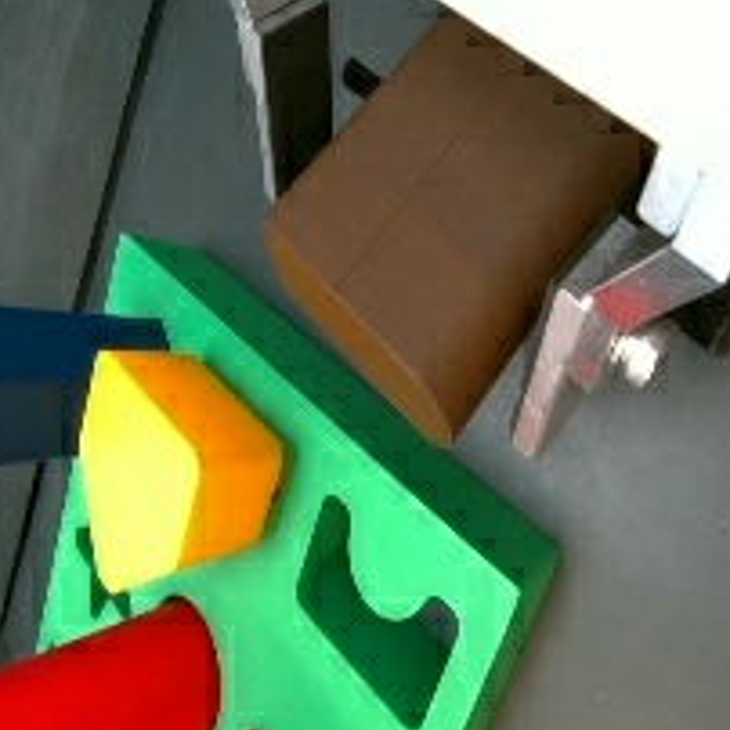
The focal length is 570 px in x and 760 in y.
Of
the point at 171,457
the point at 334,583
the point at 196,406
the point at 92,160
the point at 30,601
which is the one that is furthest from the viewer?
the point at 30,601

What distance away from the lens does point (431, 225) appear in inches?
5.23

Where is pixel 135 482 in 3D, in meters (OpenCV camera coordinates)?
(-0.079, 0.031, 0.194)

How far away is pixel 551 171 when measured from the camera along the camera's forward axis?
0.134m

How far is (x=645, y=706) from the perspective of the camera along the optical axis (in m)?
0.195

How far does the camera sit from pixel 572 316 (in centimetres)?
10.9

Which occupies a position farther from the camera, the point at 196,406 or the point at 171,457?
the point at 196,406

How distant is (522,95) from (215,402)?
0.132 m

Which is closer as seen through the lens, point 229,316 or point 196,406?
point 196,406

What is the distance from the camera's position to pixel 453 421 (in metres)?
0.124

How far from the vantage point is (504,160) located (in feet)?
0.448

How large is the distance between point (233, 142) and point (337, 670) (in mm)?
214

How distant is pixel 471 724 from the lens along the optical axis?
0.625 ft

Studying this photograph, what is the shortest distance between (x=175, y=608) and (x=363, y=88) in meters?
0.184

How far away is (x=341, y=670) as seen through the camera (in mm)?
208

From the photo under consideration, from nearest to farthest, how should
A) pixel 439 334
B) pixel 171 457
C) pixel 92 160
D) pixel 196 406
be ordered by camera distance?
pixel 439 334, pixel 171 457, pixel 196 406, pixel 92 160

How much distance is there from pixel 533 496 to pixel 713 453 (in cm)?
6.3

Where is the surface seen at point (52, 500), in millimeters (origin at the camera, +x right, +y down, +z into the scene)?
(-232, 76, 416)

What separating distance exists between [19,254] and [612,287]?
38.3 cm

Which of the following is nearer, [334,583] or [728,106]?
[728,106]

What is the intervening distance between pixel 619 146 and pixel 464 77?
0.041 metres

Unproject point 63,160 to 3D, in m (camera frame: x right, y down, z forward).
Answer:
(-0.189, -0.096, 0.358)

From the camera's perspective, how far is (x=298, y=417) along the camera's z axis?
0.220 metres
